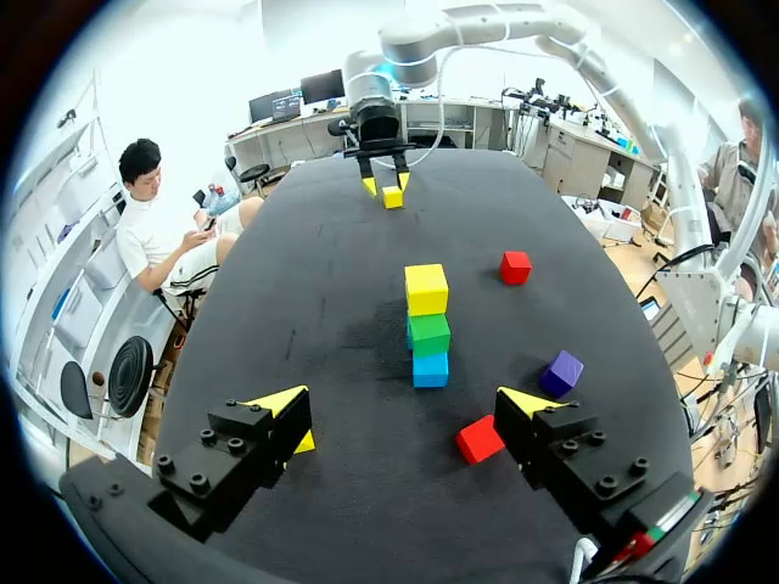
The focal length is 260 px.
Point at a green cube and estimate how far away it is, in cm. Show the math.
Location: (431, 333)
Endpoints: (412, 337), (450, 333)
Span in the image = sqrt((450 - 412)^2 + (337 - 333)^2) = 38 px
Actual span: about 3.0 cm
Depth = focal length * actual span / span in the image = 260 * 3.0 / 38 = 20.5 cm
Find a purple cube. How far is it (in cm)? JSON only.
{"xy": [561, 376], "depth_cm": 19.4}
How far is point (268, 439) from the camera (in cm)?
6.5
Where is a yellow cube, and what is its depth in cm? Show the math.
Location: (426, 285)
Endpoints: (425, 266), (429, 314)
Span in the image = sqrt((429 - 425)^2 + (314 - 266)^2) = 48 px
Actual span: about 3.9 cm
Depth = focal length * actual span / span in the image = 260 * 3.9 / 48 = 21.1 cm
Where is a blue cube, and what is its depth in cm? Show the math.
Location: (431, 370)
Endpoints: (413, 370), (448, 370)
Span in the image = 448 - 413 = 35 px
Actual span: about 3.0 cm
Depth = focal length * actual span / span in the image = 260 * 3.0 / 35 = 22.3 cm
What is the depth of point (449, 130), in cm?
238.4
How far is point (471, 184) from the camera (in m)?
0.50
